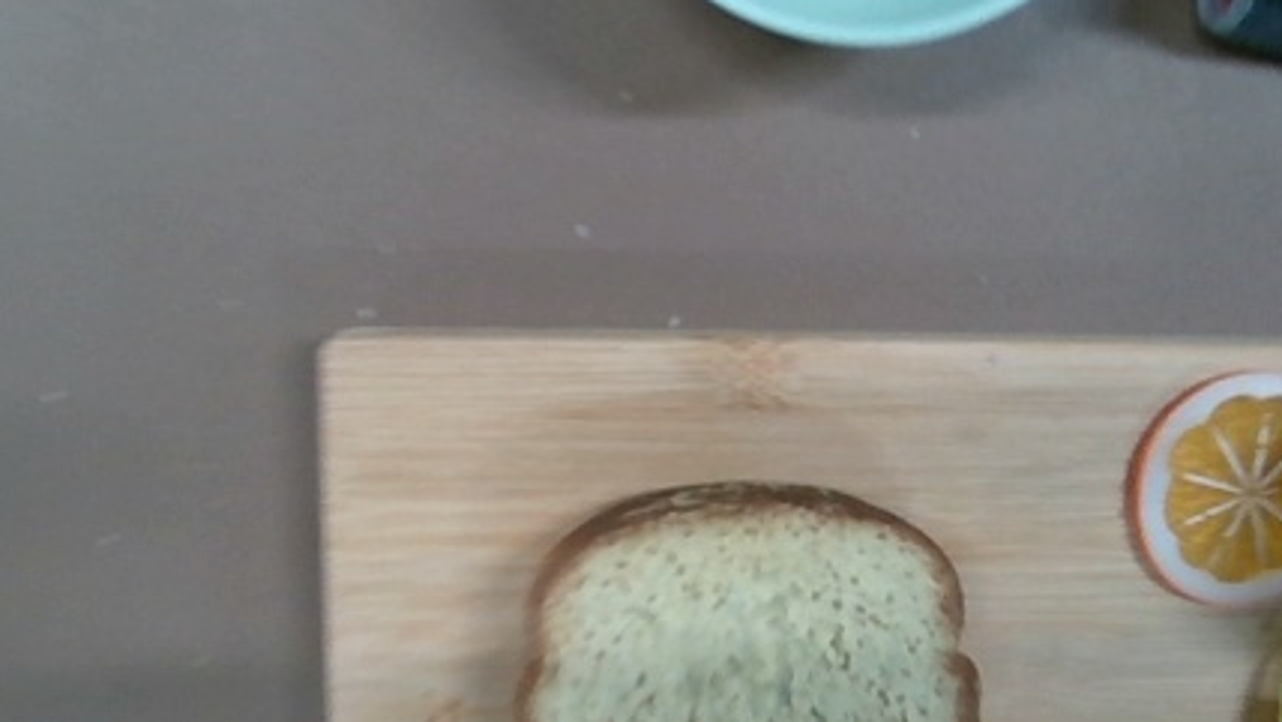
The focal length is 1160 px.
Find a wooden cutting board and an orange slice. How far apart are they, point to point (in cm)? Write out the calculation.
Wooden cutting board: at (471, 447), depth ≈ 26.7 cm
Orange slice: at (1244, 471), depth ≈ 27.9 cm
Gap in the image plane ≈ 18.6 cm
Depth gap = 27.9 - 26.7 = 1.2 cm
Total distance = √(gap in the image plane² + depth gap²) = √(18.6² + 1.2²) = 18.6 cm
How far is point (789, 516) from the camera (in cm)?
27.4
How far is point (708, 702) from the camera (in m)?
0.282
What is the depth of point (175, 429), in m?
0.275
